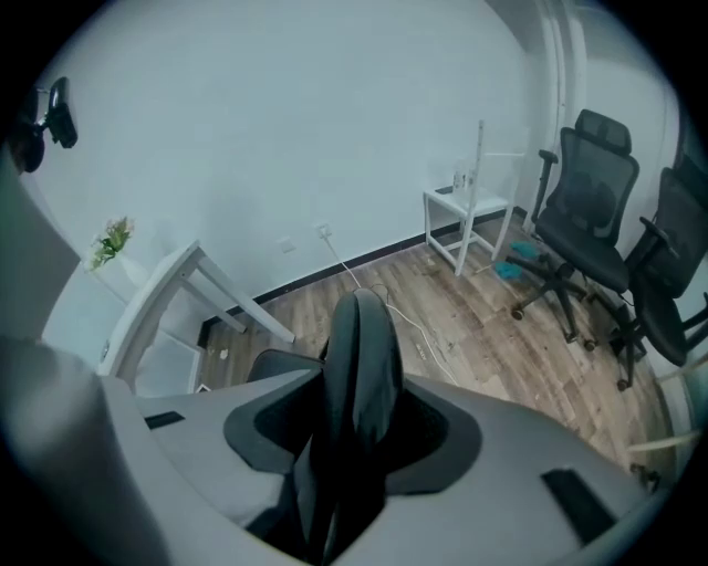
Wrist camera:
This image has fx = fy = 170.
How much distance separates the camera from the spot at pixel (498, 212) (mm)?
About 1193 mm.
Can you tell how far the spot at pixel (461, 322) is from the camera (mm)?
About 799 mm.
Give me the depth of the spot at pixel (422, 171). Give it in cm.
About 86.2 cm.
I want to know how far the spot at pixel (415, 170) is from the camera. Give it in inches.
About 33.5 in.
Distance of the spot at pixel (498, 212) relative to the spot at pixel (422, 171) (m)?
About 0.988 m.
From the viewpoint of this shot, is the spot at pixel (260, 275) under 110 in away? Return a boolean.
True
